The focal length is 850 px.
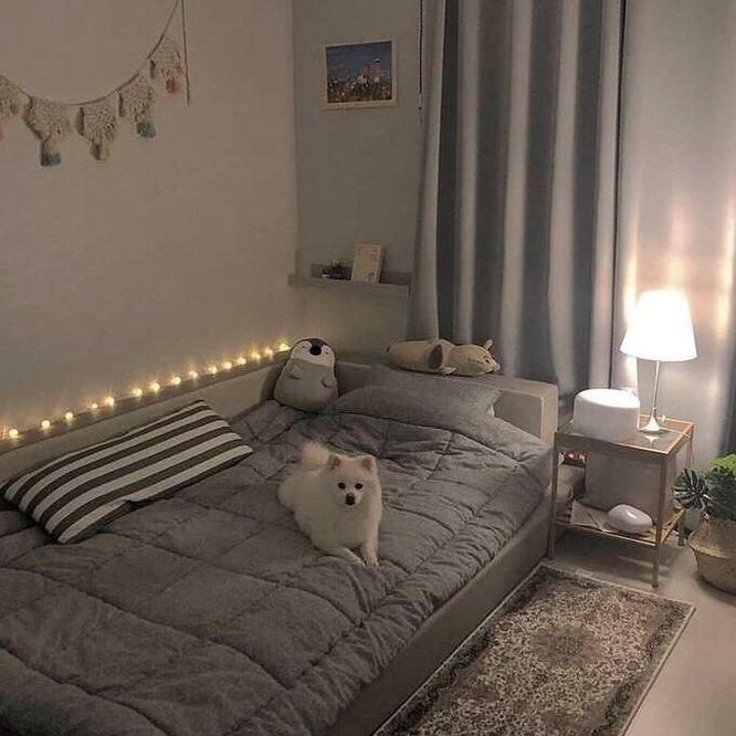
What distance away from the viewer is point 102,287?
3107 millimetres

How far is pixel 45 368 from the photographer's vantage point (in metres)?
2.94

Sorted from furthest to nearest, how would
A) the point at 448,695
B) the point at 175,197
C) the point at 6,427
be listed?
the point at 175,197 > the point at 6,427 > the point at 448,695

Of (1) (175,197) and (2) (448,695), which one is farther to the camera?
(1) (175,197)

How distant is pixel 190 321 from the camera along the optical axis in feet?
11.5

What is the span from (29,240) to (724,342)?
2.45m

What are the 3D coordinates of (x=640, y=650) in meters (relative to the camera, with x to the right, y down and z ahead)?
(0.81, 0.84, 2.55)

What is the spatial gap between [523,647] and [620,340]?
129 cm

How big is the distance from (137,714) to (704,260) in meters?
2.41

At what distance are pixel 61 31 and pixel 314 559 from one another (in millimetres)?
1942

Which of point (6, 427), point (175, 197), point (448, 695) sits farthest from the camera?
point (175, 197)

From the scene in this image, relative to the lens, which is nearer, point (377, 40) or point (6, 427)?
point (6, 427)

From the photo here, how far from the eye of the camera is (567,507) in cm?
321

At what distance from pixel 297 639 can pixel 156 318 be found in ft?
5.61

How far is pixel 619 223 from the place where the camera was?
3.17 metres

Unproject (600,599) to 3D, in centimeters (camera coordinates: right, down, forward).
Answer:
(77, 77, 283)

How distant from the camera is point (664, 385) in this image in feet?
10.7

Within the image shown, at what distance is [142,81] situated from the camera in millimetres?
3138

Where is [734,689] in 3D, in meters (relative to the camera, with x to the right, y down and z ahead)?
(1.02, 0.90, 2.39)

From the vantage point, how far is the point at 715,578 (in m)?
2.89

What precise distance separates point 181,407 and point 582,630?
172cm

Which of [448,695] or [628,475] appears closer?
[448,695]

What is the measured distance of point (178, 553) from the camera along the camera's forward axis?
8.04 ft
